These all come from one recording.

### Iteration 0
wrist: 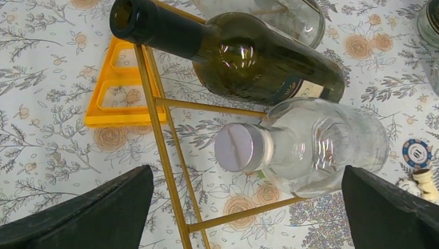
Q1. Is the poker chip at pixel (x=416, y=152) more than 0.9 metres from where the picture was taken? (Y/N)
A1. N

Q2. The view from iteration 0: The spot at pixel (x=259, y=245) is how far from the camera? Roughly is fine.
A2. Somewhere near 0.40 metres.

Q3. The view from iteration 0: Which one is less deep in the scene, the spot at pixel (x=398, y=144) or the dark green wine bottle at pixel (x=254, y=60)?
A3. Going with the dark green wine bottle at pixel (x=254, y=60).


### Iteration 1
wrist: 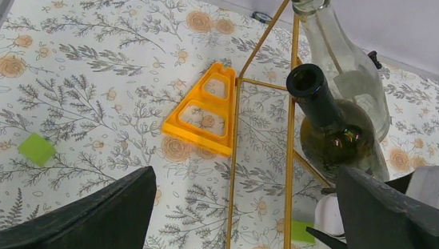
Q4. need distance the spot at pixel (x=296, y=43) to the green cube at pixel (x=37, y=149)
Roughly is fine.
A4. Just about 0.30 metres.

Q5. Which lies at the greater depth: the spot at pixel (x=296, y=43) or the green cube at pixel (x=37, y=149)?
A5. That's the green cube at pixel (x=37, y=149).

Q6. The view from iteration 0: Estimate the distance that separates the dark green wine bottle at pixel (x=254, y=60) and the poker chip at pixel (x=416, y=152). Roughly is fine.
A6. approx 0.30 metres


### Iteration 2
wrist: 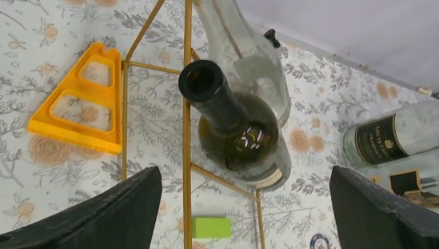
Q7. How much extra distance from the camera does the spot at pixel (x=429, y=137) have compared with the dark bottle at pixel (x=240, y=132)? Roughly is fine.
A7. Something like 0.20 metres.

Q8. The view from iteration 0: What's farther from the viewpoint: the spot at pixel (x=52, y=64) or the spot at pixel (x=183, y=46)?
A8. The farther one is the spot at pixel (x=52, y=64).

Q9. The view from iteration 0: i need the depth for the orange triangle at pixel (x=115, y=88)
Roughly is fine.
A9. 0.45 metres or so.

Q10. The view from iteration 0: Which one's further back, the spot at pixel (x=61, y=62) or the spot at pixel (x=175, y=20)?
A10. That would be the spot at pixel (x=61, y=62).

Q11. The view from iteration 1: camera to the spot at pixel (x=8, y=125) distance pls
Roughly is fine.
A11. Around 0.42 metres.

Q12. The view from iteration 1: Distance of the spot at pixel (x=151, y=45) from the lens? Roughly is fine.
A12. Its depth is about 0.50 metres.

